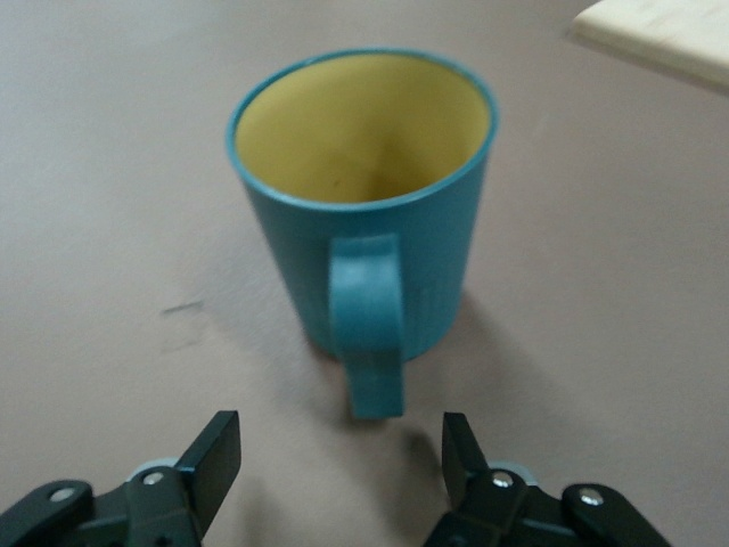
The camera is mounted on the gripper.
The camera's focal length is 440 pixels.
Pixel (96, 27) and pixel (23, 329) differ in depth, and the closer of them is pixel (23, 329).
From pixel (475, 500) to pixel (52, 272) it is 24.1 centimetres.
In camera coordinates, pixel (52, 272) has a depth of 23.4 centimetres.
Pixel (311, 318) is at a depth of 16.7 centimetres.
